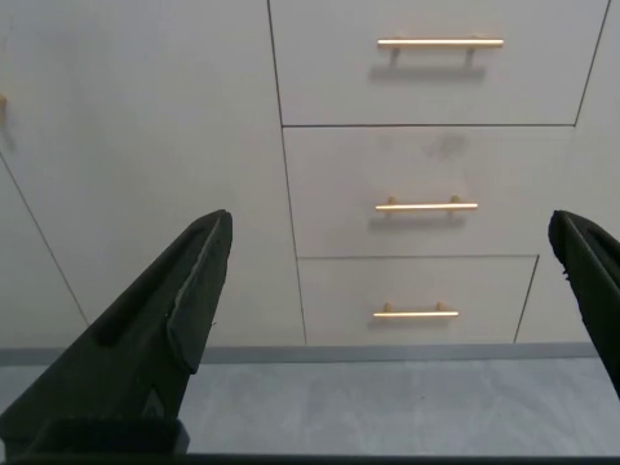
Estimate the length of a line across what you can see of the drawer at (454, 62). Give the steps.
True span ≈ 39.1 cm
Edges: (277, 62), (590, 62)
Apparent span = 590 − 277 = 313 px
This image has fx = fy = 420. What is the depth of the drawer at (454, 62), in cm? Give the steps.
Depth = focal length × true span / apparent span = 420 × 39.1 / 313 = 52.5 cm
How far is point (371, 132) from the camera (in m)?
0.57
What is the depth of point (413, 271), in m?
0.70
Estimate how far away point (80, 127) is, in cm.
56.2
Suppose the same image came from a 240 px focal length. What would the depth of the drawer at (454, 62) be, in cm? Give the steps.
Depth = focal length × true span / apparent span = 240 × 39.1 / 313 = 30.0 cm
